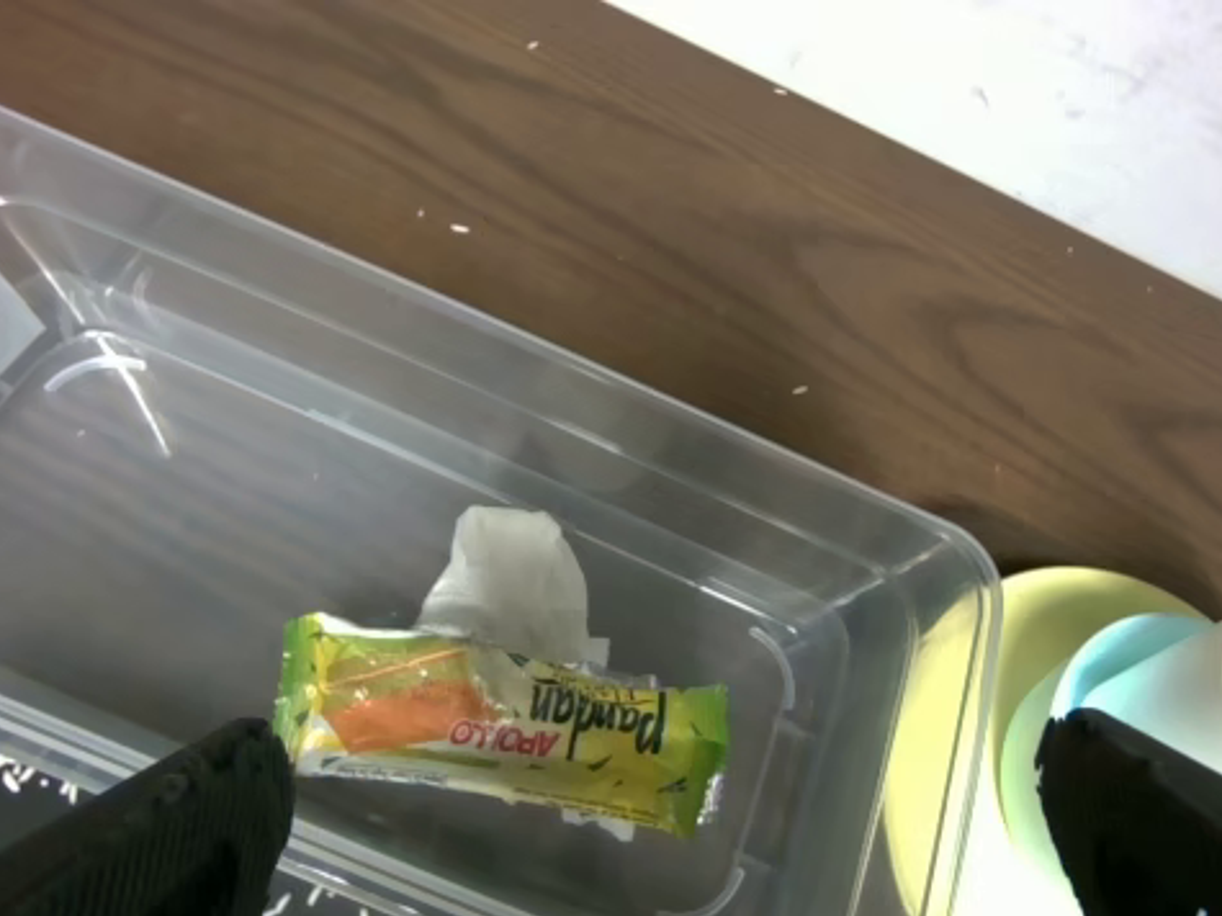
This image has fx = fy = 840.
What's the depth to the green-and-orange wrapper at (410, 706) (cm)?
about 24.2 cm
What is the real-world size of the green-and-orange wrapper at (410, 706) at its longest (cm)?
about 13.0 cm
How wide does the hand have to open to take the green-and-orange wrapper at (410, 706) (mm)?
about 39 mm
